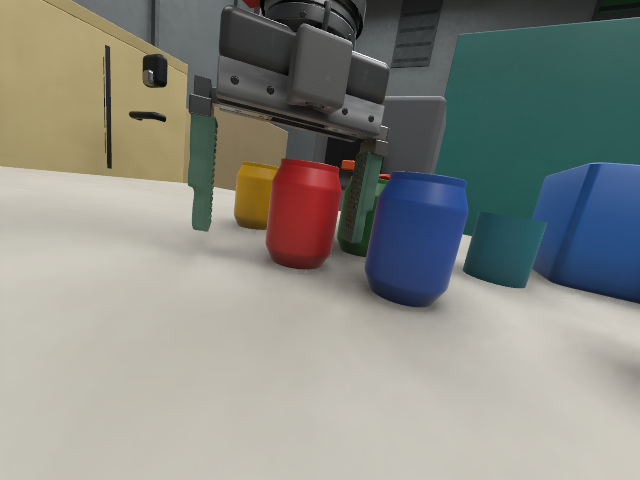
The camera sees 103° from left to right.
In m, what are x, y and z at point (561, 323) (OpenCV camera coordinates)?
(0.150, 0.052, 0.157)

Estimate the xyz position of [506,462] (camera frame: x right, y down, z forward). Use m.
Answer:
(0.046, 0.055, 0.063)

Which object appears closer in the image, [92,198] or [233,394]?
[233,394]

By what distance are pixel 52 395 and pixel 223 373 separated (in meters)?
0.039

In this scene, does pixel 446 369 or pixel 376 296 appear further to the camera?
pixel 376 296

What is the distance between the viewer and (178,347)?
85 millimetres

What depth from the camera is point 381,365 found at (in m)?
0.092

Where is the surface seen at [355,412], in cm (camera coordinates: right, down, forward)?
(1.0, 4.8, 7.1)

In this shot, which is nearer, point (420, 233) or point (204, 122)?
point (420, 233)

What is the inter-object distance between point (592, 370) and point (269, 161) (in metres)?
1.703

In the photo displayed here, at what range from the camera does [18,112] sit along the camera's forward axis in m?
1.083

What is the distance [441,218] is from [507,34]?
0.896 meters

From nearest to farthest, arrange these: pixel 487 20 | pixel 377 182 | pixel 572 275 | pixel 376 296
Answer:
pixel 376 296
pixel 377 182
pixel 572 275
pixel 487 20

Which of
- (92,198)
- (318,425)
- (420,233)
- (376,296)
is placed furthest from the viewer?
(92,198)

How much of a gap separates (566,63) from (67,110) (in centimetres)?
193.1

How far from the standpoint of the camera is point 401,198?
0.137 m

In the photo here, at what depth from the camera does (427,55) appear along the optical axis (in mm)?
3275

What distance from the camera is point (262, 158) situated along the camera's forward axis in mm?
1586

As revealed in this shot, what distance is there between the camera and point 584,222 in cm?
23.8

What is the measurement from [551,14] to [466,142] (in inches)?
141.33

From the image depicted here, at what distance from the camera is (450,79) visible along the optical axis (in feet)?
2.473

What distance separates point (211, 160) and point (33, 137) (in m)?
1.609

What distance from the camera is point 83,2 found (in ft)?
6.656
